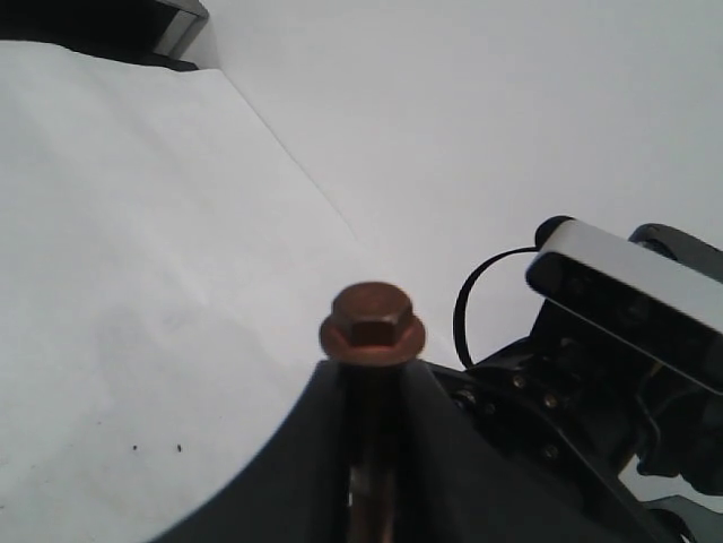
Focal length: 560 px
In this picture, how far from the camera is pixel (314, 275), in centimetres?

I'd say 62.5 cm.

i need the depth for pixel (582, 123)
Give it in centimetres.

About 66.7 cm.

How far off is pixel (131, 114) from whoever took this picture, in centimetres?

I'd say 56.4 cm.

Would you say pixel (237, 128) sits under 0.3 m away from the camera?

No

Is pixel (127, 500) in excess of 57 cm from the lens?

No

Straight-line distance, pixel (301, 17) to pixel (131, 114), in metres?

About 0.300 m.

